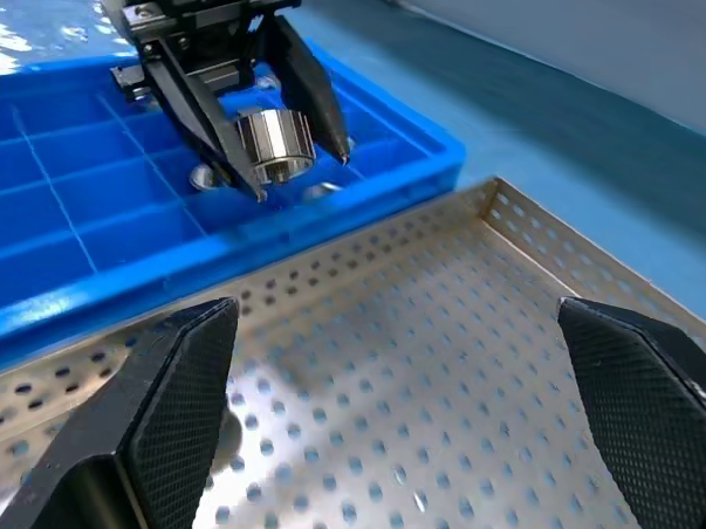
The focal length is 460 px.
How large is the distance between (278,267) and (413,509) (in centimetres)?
13.8

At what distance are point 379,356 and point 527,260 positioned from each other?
0.466 ft

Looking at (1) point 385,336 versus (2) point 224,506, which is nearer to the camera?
(2) point 224,506

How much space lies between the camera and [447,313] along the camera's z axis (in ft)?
0.94

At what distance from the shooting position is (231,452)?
20.6 centimetres

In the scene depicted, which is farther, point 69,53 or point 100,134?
point 69,53

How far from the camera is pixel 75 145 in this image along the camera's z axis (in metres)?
0.30

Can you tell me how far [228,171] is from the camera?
0.656ft

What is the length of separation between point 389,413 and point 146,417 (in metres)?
0.19

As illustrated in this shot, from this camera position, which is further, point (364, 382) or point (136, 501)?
point (364, 382)

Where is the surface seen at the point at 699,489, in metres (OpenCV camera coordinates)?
(0.047, 0.031, 0.063)

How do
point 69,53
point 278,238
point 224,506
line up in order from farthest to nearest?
point 69,53, point 278,238, point 224,506

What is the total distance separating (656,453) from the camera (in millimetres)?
71

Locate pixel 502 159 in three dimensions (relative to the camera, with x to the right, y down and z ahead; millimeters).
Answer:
(137, -95, 420)

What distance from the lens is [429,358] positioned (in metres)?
0.26

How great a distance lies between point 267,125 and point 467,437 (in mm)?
176

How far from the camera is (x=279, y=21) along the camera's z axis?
218mm

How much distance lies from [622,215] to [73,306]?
393mm

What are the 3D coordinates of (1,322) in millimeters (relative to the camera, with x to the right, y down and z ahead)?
(-136, 23, 173)

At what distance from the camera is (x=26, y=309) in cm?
17.9

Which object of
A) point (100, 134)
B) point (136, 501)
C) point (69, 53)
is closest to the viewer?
point (136, 501)

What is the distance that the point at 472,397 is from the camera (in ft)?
0.81

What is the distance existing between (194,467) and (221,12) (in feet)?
0.65
